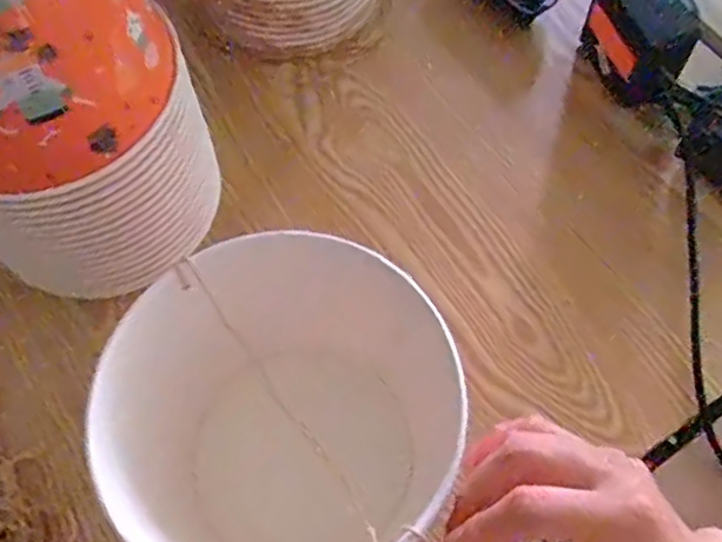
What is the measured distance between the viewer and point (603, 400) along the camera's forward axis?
44.3cm

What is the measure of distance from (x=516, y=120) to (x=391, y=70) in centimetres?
11.1

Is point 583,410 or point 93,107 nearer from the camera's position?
point 93,107

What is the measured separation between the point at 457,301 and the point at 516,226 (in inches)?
2.92

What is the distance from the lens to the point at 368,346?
0.43m

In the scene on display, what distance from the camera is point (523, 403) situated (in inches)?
17.42

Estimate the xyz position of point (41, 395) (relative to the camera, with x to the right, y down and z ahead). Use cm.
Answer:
(-19.8, 7.7, 44.2)

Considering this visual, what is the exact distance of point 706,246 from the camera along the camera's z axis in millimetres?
488

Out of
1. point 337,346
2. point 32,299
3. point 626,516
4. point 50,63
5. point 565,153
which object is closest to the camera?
point 626,516

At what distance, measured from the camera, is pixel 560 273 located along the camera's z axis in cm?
48.3

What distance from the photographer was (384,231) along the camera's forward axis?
49.9 centimetres

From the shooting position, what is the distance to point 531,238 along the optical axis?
0.50 metres

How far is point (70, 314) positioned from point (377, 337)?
20.9 centimetres

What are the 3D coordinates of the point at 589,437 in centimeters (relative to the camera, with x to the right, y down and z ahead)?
(14.2, 10.4, 43.4)

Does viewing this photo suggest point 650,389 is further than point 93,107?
Yes

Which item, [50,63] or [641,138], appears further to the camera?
[641,138]

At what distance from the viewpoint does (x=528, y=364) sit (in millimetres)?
454

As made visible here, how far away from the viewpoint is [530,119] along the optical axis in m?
0.54

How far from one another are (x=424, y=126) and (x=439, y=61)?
69 mm

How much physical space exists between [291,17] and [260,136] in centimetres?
10.0

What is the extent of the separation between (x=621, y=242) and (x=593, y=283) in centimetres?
4.0

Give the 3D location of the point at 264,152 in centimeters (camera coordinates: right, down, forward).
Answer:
(-7.3, -9.0, 52.9)

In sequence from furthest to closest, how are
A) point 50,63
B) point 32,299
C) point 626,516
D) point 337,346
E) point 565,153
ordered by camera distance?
1. point 565,153
2. point 32,299
3. point 337,346
4. point 50,63
5. point 626,516
